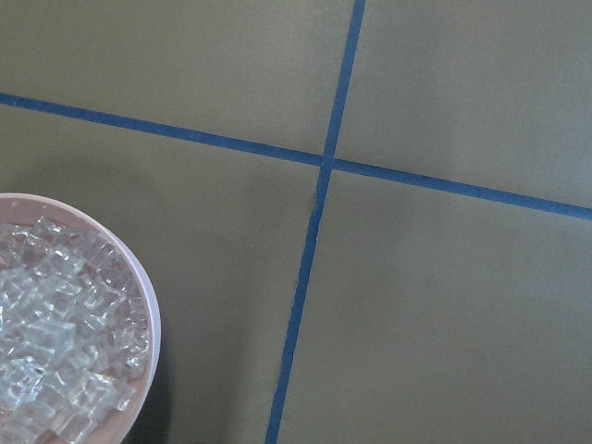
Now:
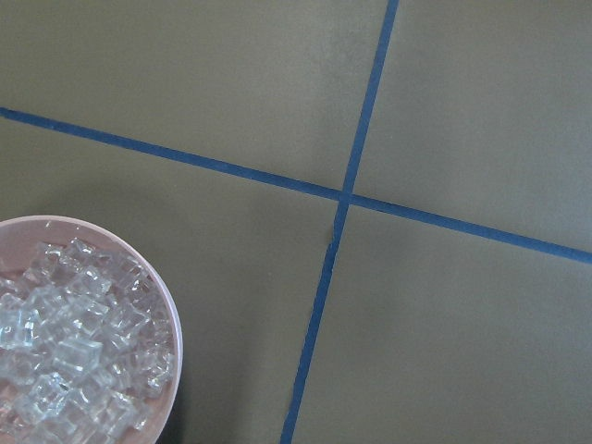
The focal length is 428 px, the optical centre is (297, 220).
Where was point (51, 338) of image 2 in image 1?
[23, 321]
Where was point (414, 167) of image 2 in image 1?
[399, 127]
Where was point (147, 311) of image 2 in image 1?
[122, 289]
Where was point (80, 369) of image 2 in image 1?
[52, 352]
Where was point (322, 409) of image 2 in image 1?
[312, 381]
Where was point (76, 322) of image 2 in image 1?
[47, 304]
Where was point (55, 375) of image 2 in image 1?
[30, 359]
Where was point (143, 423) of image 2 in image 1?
[126, 403]
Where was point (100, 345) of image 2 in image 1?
[73, 326]
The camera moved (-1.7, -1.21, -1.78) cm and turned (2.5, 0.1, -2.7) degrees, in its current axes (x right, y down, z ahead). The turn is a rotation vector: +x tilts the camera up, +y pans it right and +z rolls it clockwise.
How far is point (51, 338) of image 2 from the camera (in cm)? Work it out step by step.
In image 1: (23, 321)
Lens distortion: small
Corrected for the turn = (23, 321) rotated by (-2.5, -0.1, 2.7) degrees = (14, 328)
Shift in x = 14 - 51 = -37 px
Pixels from centre = 14 - 297 = -283 px
Depth = (focal length × move right - pixels from centre × move ahead) / shift = (428 × (-1.7) - (-283) × (-1.78)) / (-37) = (-727.6 - 503.74) / (-37) = -1231.34 / (-37) = 33.3 cm
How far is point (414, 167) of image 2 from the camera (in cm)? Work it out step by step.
In image 1: (399, 127)
Lens distortion: small
Corrected for the turn = (399, 127) rotated by (-2.5, -0.1, 2.7) degrees = (401, 151)
Shift in y = 151 - 167 = -16 px
Pixels from centre = 151 - 220 = -69 px
Depth = (focal length × move down - pixels from centre × move ahead) / shift = (428 × (-1.21) - (-69) × (-1.78)) / (-16) = (-517.88 - 122.82) / (-16) = -640.7 / (-16) = 40.0 cm
